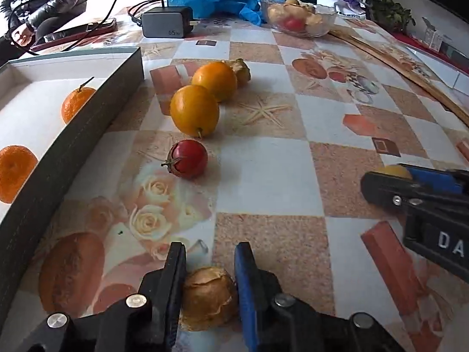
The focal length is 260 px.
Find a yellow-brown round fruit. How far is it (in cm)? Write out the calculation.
Position in the image: (194, 109)
Edges: (170, 111), (218, 111)
Apparent size = 218 - 170 = 48 px
Physical size ≈ 3.3 cm
Depth = focal length * physical size / apparent size = 260 * 3.3 / 48 = 17.9 cm
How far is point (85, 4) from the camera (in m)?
1.081
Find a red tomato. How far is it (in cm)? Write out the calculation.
Position in the image: (187, 159)
Edges: (170, 149), (205, 168)
Apparent size = sqrt((205 - 170)^2 + (168 - 149)^2) = 40 px
Physical size ≈ 2.3 cm
Depth = focal length * physical size / apparent size = 260 * 2.3 / 40 = 14.9 cm
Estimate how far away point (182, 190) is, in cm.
15.5
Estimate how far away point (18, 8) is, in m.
0.832
